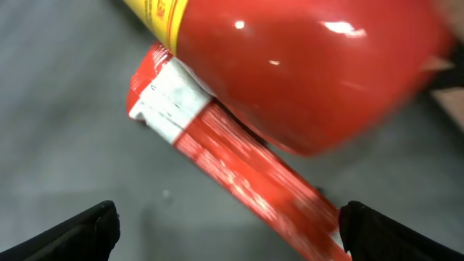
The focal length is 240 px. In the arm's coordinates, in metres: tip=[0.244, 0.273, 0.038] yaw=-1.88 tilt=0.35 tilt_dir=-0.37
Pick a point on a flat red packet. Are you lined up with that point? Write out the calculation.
Flat red packet: pixel (232, 159)
Going straight down, the gripper lands at: (229, 195)
Offset right in the image ≈ 0.001 m
Offset up in the image ≈ 0.020 m
Image right, in the arm's axes = (cos(yaw), sin(yaw)) = (cos(-1.88), sin(-1.88)) = (-0.304, -0.953)
Image up, in the arm's axes = (-sin(yaw), cos(yaw)) = (0.953, -0.304)
Move = offset right * image right + offset up * image up = 0.001 * (-0.304, -0.953) + 0.020 * (0.953, -0.304) = (0.019, -0.007) m
New position = tip + move = (0.244, 0.273) + (0.019, -0.007) = (0.263, 0.266) m
Distance to move = sqrt(0.019^2 + (-0.007)^2) = 0.02025 m
Lined up (within 0.02 m)? 0.02025 >= 0.02, so no
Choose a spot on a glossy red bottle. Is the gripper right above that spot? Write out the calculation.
Glossy red bottle: pixel (304, 65)
Going straight down, the gripper lands at: (229, 195)
Offset right in the image ≈ 0.016 m
Offset up in the image ≈ 0.052 m
Image right, in the arm's axes = (cos(yaw), sin(yaw)) = (cos(-1.88), sin(-1.88)) = (-0.304, -0.953)
Image up, in the arm's axes = (-sin(yaw), cos(yaw)) = (0.953, -0.304)
Move = offset right * image right + offset up * image up = 0.016 * (-0.304, -0.953) + 0.052 * (0.953, -0.304) = (0.045, -0.031) m
New position = tip + move = (0.244, 0.273) + (0.045, -0.031) = (0.289, 0.242) m
Distance to move = sqrt(0.045^2 + (-0.031)^2) = 0.055 m
Lined up (within 0.02 m)? 0.055 >= 0.02, so no
